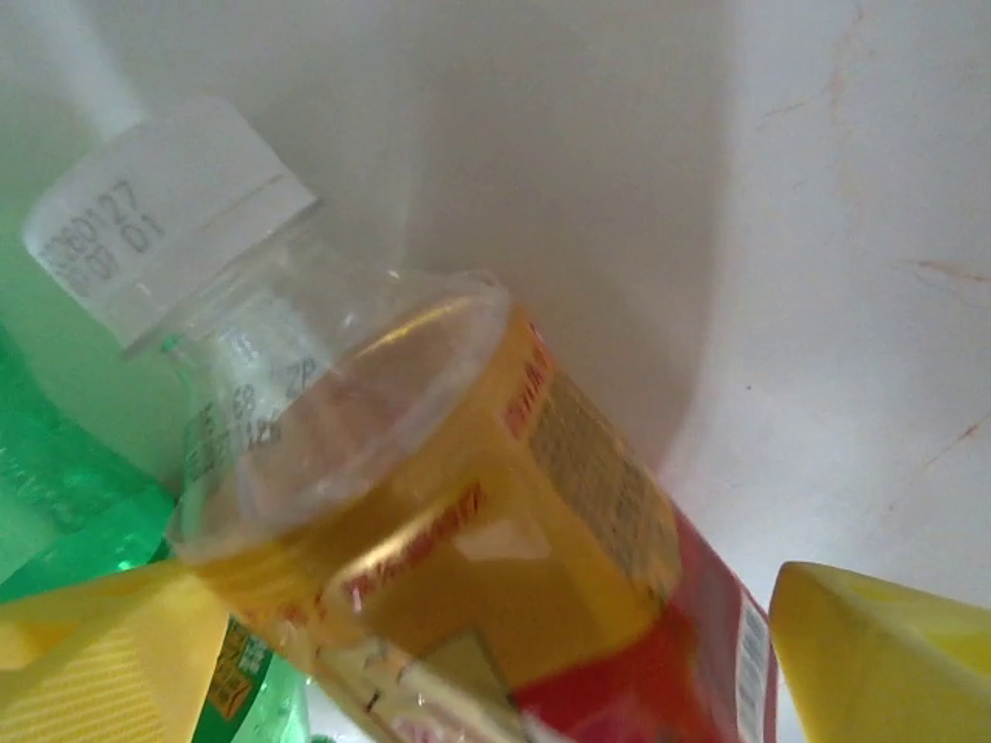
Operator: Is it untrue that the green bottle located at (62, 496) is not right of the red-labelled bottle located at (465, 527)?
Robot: no
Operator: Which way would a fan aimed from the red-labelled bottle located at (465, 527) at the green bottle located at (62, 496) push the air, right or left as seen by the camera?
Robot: left
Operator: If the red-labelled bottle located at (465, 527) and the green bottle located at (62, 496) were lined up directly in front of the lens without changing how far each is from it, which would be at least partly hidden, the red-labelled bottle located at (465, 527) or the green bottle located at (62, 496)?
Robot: the green bottle
